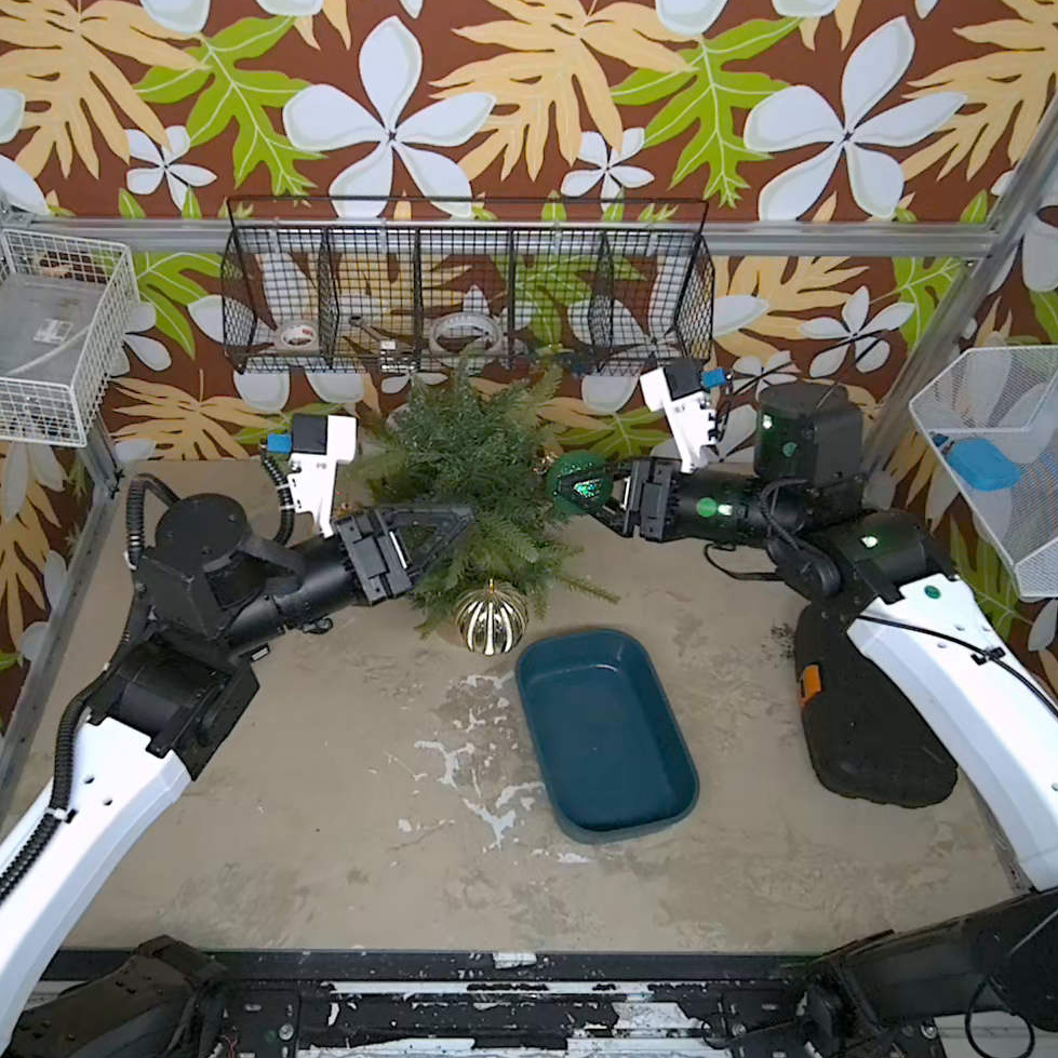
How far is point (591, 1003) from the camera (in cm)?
77.8
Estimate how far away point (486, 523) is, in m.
0.80
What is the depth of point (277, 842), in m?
0.88
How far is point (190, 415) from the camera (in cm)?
120.3
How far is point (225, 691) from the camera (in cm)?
50.7
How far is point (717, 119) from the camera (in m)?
0.86
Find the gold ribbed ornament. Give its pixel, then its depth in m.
(491, 620), 0.754 m
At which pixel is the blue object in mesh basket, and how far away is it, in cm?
(986, 465), 87.7 cm
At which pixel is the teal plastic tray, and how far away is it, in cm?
(610, 745), 94.7 cm
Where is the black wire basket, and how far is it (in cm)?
(423, 283), 99.0 cm
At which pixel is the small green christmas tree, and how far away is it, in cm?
(464, 426), 79.4 cm
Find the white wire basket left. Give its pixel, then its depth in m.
(11, 329), 0.876 m
